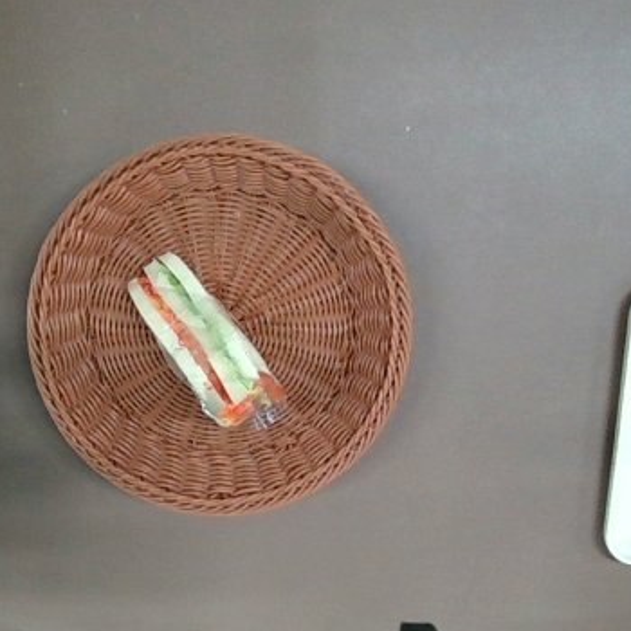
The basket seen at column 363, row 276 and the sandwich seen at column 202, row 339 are 5.6 inches apart.
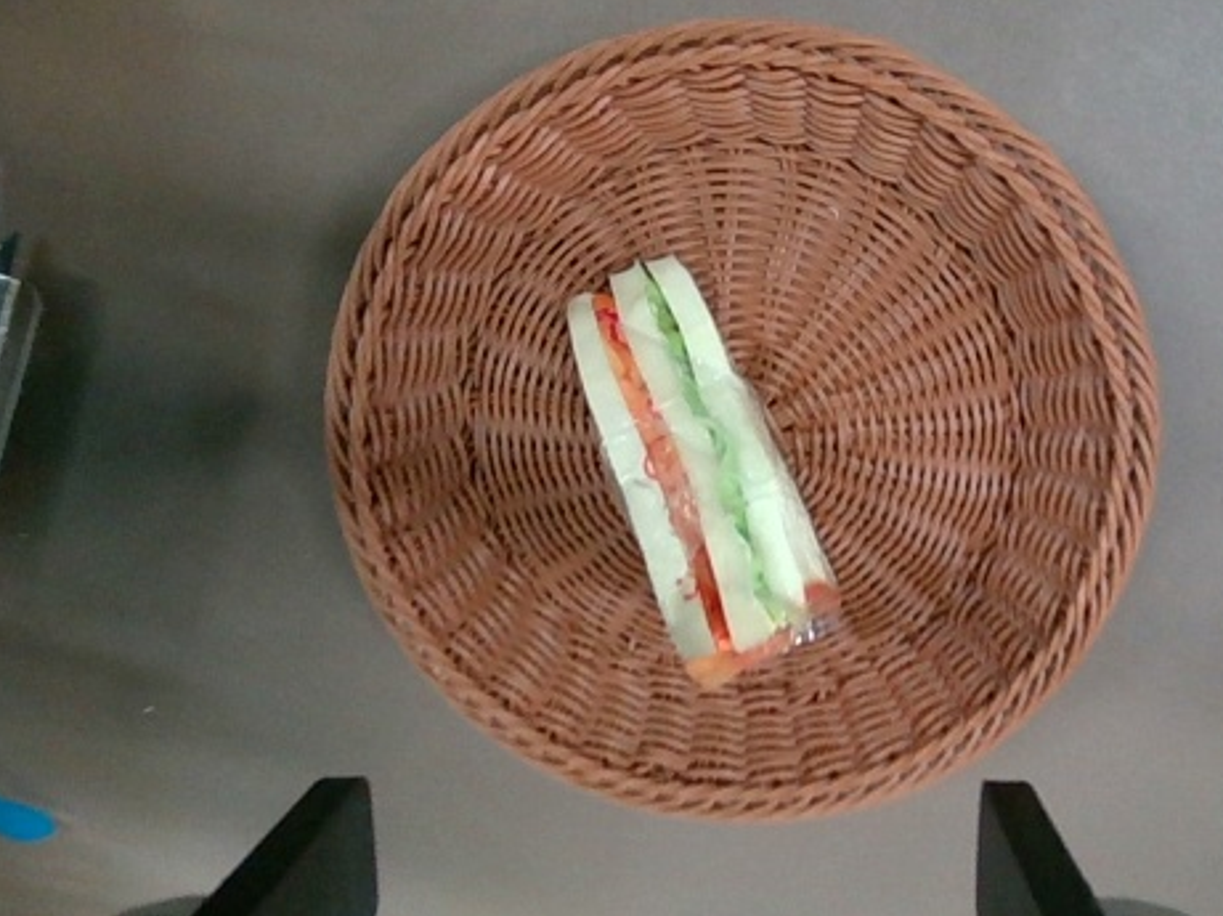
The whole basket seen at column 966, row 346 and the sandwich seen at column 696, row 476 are 5.0 inches apart.
